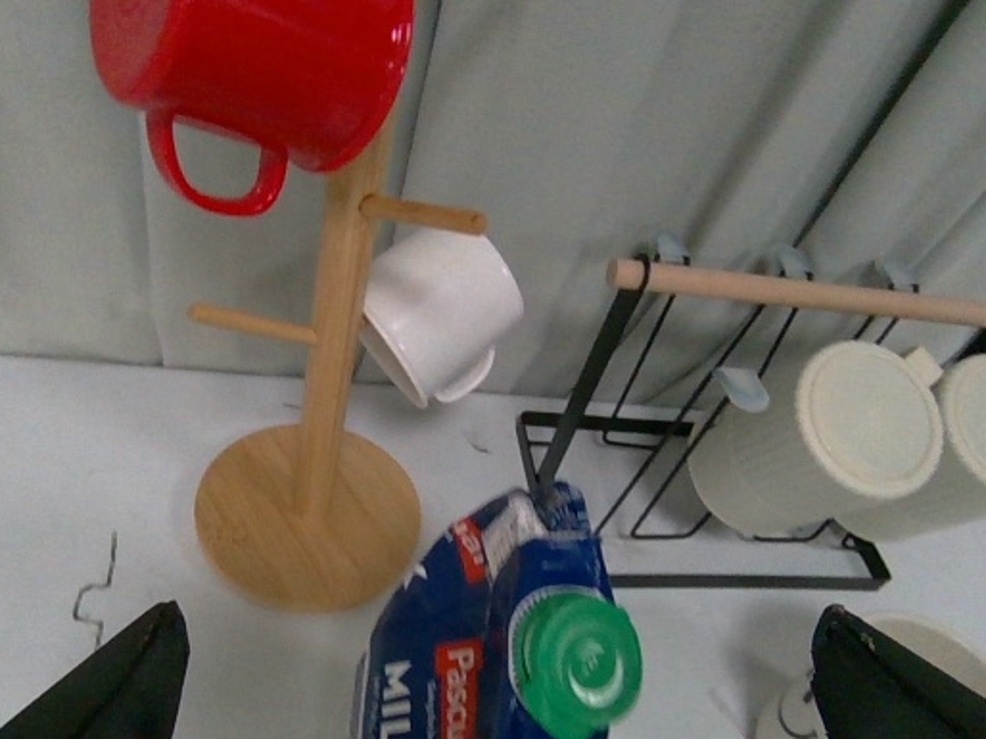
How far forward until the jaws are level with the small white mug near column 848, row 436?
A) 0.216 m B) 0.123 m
A
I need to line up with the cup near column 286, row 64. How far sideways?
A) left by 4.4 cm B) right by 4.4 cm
A
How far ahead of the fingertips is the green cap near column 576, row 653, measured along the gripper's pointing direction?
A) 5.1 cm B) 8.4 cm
A
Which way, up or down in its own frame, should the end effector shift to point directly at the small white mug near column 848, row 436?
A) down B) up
A
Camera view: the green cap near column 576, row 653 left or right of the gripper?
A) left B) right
B
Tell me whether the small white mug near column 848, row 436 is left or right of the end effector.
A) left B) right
B
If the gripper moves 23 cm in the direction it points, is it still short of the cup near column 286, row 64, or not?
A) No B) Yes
A
